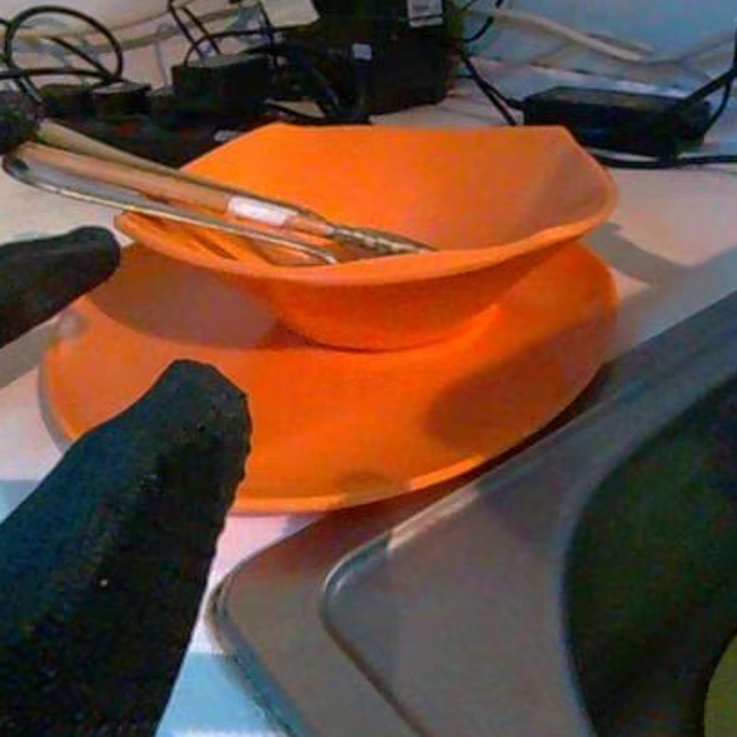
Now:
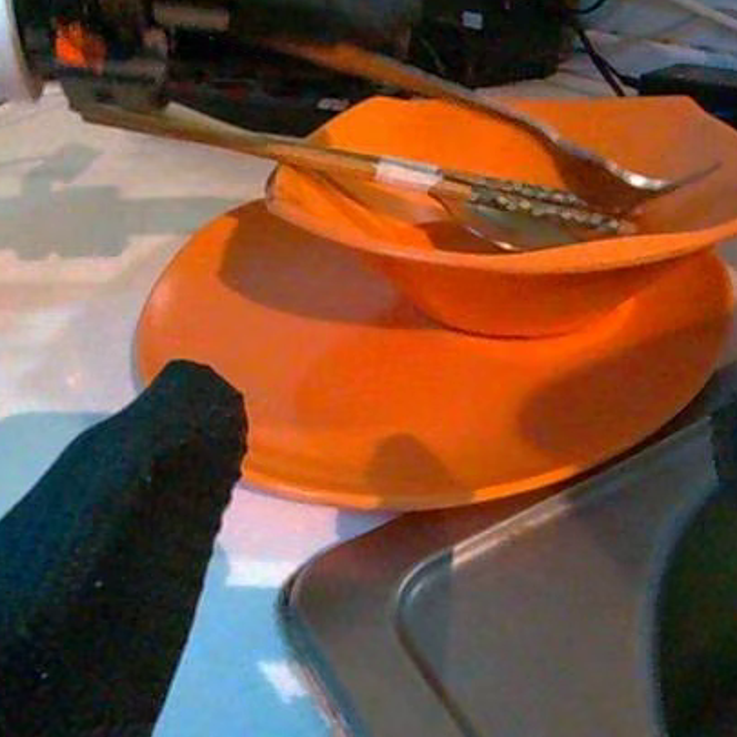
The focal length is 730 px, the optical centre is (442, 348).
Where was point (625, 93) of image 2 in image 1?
[510, 115]
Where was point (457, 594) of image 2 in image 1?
[379, 584]
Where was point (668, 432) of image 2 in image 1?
[566, 420]
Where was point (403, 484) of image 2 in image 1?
[320, 488]
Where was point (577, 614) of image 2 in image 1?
[492, 590]
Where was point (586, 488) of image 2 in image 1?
[492, 477]
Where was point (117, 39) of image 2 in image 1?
moved
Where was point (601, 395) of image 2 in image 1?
[502, 392]
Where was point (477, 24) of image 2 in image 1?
[367, 55]
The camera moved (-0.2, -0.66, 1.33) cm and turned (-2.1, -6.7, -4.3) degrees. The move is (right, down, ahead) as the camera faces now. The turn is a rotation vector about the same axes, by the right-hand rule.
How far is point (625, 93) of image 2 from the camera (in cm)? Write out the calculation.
Same point in image 1: (510, 115)
Lens distortion: small
Without the rotation = (510, 115) rotated by (2.1, 6.7, 4.3) degrees = (618, 89)
Parallax in x = 618 - 625 = -7 px, too small to triangulate
Estimated depth: about 58.8 cm
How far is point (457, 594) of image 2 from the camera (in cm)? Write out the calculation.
Same point in image 1: (379, 584)
Lens distortion: small
Without the rotation = (379, 584) rotated by (2.1, 6.7, 4.3) degrees = (448, 552)
Parallax in y = 552 - 594 = -42 px
Pixels from centre = 552 - 348 = 204 px
Depth = (focal length * move down - pixels from centre * move ahead) / parallax = (730 * (-0.66) - 204 * 1.33) / (-42) = (-481.8 - 271.32) / (-42) = -753.12 / (-42) = 17.9 cm
